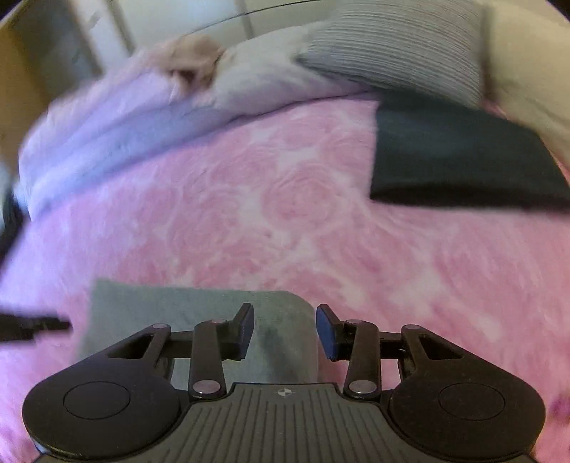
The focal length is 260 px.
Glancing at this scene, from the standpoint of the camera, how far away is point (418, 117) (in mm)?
358

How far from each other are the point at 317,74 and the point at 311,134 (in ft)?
0.615

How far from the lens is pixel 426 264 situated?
0.241m

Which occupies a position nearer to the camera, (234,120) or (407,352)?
(407,352)

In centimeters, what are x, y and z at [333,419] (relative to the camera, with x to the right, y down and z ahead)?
(1.2, 3.7, 4.7)

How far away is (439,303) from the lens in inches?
8.34

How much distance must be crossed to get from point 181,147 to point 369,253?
49.3cm

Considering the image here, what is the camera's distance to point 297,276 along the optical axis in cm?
27.5

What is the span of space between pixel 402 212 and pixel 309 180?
0.138 meters

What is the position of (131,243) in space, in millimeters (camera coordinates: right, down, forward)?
(-242, -7, 391)

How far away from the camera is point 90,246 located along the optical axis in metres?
0.421

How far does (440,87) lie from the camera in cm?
37.8

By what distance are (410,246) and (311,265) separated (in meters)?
0.110

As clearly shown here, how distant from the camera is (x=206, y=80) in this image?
50.2cm

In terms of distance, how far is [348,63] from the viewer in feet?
1.458

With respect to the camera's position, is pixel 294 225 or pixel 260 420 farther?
pixel 294 225

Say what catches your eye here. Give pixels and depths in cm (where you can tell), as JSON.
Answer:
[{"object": "pants", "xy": [177, 306]}, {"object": "grey pillow", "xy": [398, 46], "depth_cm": 37.7}, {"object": "lilac duvet", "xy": [124, 116], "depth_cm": 49.6}, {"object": "dark folded garment", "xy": [456, 159], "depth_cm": 28.4}]

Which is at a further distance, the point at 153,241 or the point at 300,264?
the point at 153,241
